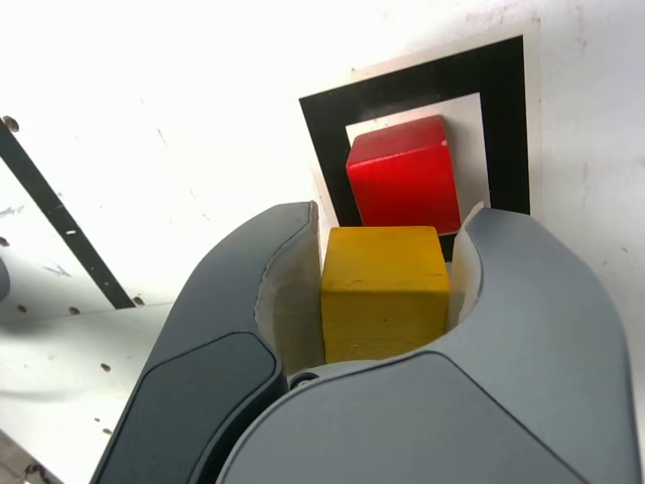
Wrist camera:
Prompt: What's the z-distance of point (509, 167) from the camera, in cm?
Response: 18.6cm

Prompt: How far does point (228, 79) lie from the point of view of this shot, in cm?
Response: 18.7cm

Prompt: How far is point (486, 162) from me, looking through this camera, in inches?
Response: 7.3in

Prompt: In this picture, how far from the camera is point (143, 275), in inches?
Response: 10.7in

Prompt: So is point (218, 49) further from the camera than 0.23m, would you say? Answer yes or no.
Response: No

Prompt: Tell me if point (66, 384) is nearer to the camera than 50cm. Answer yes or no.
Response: Yes

